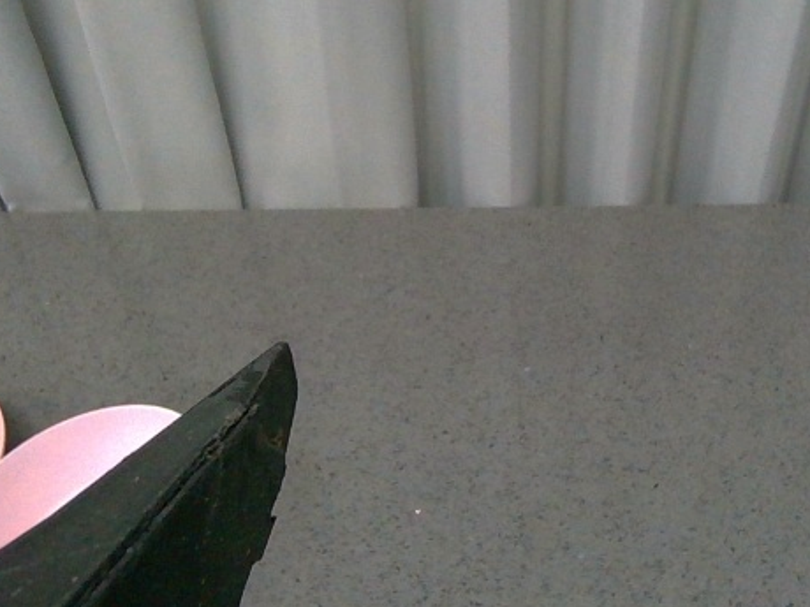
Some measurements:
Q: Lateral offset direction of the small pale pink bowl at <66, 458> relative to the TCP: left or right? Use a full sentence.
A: To reach the small pale pink bowl at <66, 458>, the hand has to go left.
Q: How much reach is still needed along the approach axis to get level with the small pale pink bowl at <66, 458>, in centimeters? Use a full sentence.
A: The axial distance from the jaws to the small pale pink bowl at <66, 458> is 19.1 cm.
